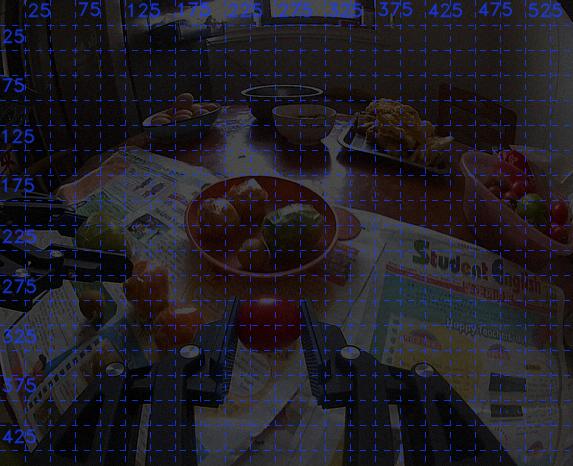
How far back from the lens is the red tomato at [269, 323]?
The camera is 0.101 meters from the red tomato at [269, 323].

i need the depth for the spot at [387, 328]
Depth: 0.173 meters.

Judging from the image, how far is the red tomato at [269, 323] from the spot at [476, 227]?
Approximately 0.288 meters.

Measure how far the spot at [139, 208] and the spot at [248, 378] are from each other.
It's about 0.259 meters.

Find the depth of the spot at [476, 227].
Roughly 0.246 meters.

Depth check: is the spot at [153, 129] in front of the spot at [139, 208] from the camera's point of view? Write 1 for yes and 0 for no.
0

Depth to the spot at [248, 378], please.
0.145 meters from the camera.

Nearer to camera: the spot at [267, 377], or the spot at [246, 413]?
the spot at [246, 413]

